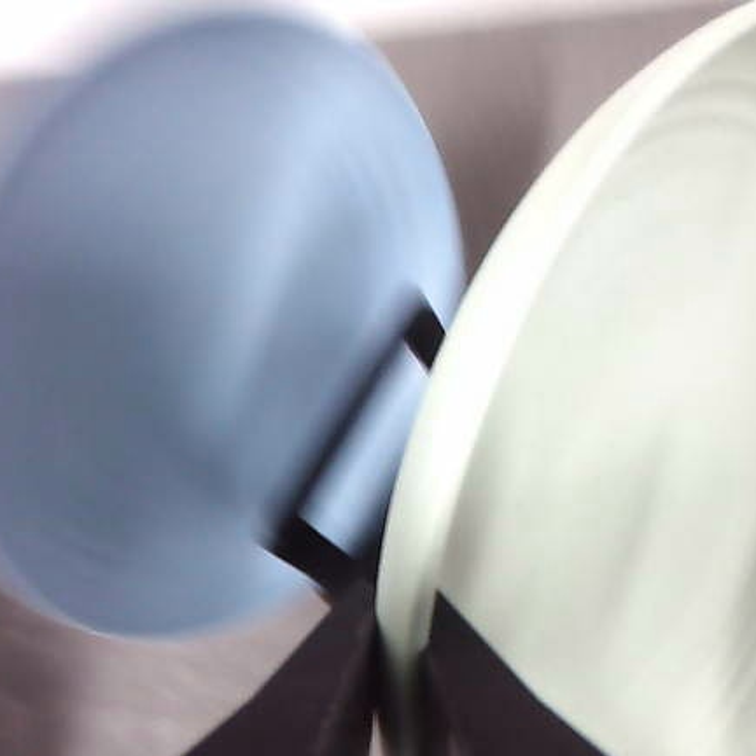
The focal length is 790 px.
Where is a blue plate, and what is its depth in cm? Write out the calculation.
Position in the image: (207, 240)
Edge pixels: (30, 601), (342, 33)
Span in the image = √((342 - 30)² + (601 - 33)²) = 648 px
True span ≈ 19.8 cm
Distance = focal length · true span / span in the image = 790 · 19.8 / 648 = 24.1 cm
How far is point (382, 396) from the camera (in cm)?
33.3
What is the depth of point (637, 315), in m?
0.151
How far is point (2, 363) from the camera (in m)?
0.222
